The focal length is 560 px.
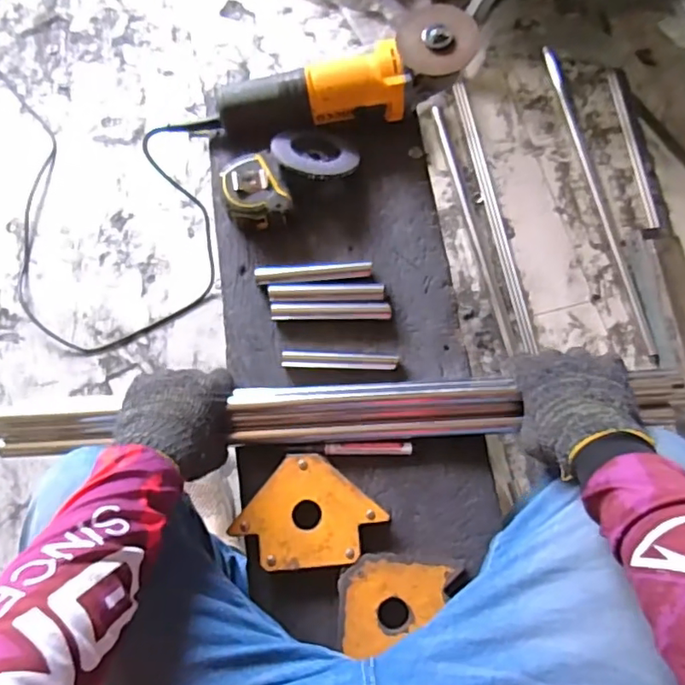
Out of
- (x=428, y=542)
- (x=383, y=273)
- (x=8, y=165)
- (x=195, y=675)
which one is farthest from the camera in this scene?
(x=8, y=165)

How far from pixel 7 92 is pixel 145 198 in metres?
0.383

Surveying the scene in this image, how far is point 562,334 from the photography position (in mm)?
997

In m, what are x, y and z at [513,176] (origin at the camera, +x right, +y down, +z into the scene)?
(0.321, -0.313, 1.074)

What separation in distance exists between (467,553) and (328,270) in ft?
1.026

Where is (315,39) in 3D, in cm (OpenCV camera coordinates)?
(-5.7, -62.0, 116.1)

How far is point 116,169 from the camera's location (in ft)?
3.558

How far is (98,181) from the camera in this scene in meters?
1.077

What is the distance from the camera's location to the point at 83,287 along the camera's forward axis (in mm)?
1026

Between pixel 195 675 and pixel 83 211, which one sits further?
pixel 83 211

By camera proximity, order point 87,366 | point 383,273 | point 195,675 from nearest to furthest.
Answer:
point 195,675 < point 383,273 < point 87,366

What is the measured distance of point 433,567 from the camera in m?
0.512

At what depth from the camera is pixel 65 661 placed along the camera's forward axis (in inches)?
11.66

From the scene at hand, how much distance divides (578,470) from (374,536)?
0.635ft

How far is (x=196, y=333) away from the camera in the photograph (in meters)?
1.006

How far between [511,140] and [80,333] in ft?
2.905

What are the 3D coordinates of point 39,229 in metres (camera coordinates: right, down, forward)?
(-0.578, -0.215, 1.060)

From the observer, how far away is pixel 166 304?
40.28 inches

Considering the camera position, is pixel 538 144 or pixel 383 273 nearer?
pixel 383 273

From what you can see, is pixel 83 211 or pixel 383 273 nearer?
pixel 383 273

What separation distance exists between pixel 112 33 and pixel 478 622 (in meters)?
1.273

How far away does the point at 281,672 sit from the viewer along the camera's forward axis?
0.423 metres

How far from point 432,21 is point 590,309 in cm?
62.1
